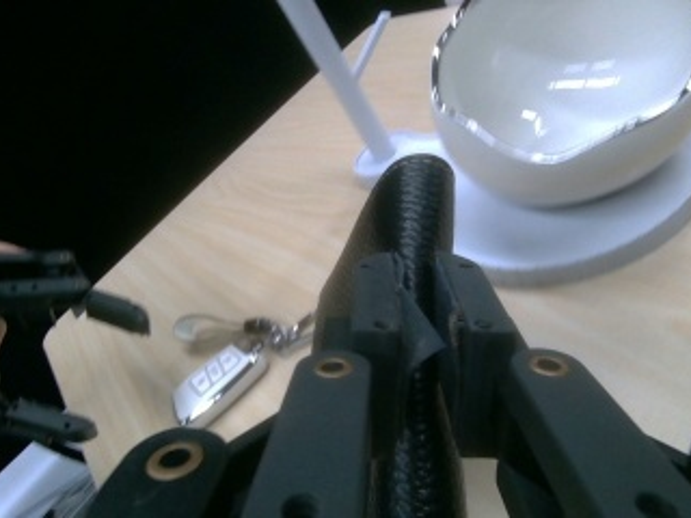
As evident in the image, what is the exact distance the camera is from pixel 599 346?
0.689ft

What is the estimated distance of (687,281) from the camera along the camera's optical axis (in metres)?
0.208

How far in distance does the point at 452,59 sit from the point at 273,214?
24.1cm

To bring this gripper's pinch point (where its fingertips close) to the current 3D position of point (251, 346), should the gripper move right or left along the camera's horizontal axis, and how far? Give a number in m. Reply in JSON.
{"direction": "left", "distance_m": 0.076}

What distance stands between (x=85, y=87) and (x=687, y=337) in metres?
0.922

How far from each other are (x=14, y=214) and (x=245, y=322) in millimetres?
682

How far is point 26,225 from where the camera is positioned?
0.812 metres

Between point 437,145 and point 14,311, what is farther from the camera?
point 437,145

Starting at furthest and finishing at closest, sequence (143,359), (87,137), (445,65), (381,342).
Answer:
(87,137)
(143,359)
(445,65)
(381,342)

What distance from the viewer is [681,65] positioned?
194 mm

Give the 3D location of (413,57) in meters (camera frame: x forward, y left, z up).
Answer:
(0.522, -0.077, 0.227)

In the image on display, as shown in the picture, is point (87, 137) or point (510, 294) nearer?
point (510, 294)

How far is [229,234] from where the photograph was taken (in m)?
0.458

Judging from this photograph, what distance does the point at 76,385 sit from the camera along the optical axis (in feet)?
1.360

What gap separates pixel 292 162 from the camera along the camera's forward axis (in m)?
0.496

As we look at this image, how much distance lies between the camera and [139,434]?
33.1 cm

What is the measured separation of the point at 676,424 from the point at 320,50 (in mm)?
295

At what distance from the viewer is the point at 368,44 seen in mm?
330

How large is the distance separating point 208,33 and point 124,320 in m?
0.828

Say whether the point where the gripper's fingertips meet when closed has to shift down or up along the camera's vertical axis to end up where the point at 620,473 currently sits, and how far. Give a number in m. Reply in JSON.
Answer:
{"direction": "down", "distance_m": 0.016}

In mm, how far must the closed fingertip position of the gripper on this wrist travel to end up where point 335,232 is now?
265

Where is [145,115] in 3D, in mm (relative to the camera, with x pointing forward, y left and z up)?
(892, 372, 268)

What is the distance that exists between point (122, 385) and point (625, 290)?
1.186 ft

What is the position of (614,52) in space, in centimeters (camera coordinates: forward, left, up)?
(22.4, -13.3, 10.2)

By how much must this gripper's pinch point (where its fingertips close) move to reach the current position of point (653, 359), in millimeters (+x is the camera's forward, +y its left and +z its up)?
(83, -118, -37)

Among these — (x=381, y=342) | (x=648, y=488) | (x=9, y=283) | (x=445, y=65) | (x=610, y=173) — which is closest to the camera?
(x=648, y=488)

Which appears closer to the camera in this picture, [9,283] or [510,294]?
[510,294]
